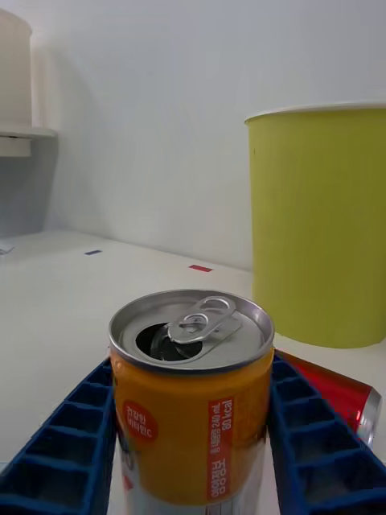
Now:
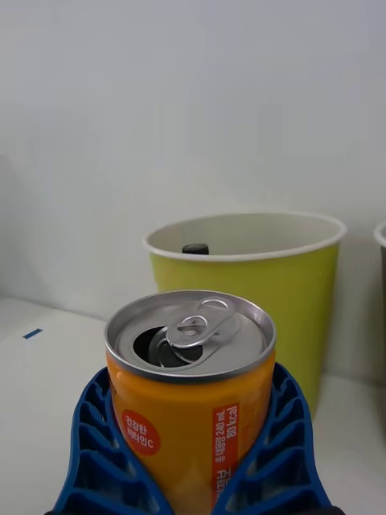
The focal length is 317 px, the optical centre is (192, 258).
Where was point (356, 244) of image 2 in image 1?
out of view
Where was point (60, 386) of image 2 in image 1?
[126, 286]
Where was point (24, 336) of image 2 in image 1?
[86, 253]
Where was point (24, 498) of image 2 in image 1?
[102, 346]
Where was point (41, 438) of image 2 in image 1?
[112, 314]
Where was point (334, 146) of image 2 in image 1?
out of view
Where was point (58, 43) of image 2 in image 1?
out of view
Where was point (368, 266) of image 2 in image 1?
out of view
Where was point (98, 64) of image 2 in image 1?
out of view
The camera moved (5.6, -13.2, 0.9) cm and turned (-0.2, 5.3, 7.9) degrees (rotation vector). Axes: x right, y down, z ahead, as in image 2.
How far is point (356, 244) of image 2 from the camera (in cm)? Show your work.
In image 1: out of view, so can't triangulate
Depth ≈ 36.7 cm
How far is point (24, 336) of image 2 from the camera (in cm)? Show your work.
In image 1: (86, 253)
Lens distortion: small
With the camera's turn undone = (86, 253) rotated by (0.2, -5.3, -7.9) degrees = (53, 269)
Disparity in y = 269 − 336 = -67 px
Pixels from centre = 269 − 258 = 11 px
Depth = (focal length × move down − pixels from centre × move ahead) / disparity = (317 × (-13.2) − 11 × 0.9) / (-67) = (-4184.4 − 9.9) / (-67) = -4194.3 / (-67) = 62.6 cm
